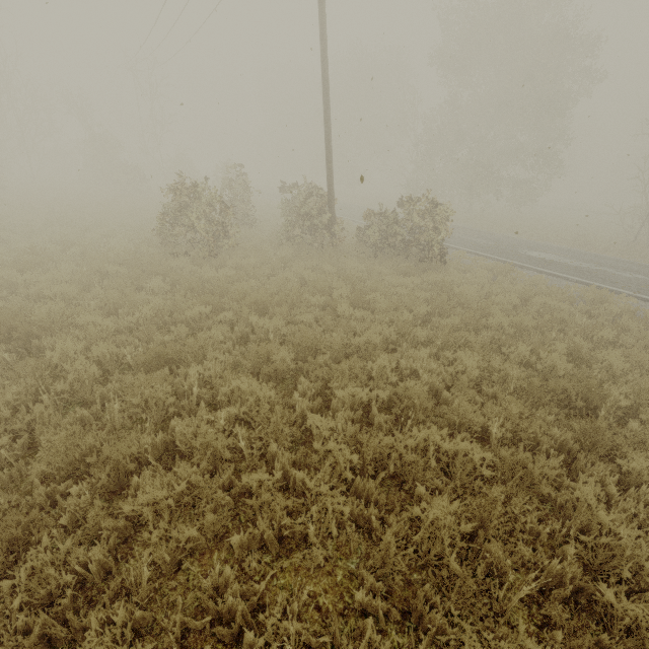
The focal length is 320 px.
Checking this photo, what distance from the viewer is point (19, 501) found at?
137 inches

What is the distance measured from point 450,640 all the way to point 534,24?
34795mm

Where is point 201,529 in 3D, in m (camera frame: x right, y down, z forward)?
(-1.31, 2.18, 3.45)

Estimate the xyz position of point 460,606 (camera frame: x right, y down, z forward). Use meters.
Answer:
(1.20, 2.48, 2.85)

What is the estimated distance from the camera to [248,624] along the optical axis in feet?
9.13

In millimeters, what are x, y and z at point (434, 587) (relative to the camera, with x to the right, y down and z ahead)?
(1075, 2572, 3172)

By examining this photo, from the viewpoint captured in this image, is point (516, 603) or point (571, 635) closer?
point (571, 635)

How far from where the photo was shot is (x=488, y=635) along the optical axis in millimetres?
2838

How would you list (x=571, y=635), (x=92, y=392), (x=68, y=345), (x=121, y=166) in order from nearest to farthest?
1. (x=571, y=635)
2. (x=92, y=392)
3. (x=68, y=345)
4. (x=121, y=166)

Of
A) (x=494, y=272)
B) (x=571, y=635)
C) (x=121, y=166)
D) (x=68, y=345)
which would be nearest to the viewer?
(x=571, y=635)

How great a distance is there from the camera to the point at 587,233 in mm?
22938

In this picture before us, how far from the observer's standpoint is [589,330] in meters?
7.75

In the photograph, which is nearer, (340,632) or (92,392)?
(340,632)

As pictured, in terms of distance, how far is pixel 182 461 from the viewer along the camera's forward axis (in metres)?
3.86

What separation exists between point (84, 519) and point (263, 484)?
1915mm

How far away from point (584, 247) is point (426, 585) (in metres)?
23.0

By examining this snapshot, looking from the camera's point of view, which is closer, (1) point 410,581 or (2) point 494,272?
(1) point 410,581

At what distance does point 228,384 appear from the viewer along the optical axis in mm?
5074

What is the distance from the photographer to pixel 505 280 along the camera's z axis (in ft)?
37.2

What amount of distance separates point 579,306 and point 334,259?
7744mm

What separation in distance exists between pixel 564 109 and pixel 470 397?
90.0ft

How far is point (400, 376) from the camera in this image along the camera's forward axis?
239 inches
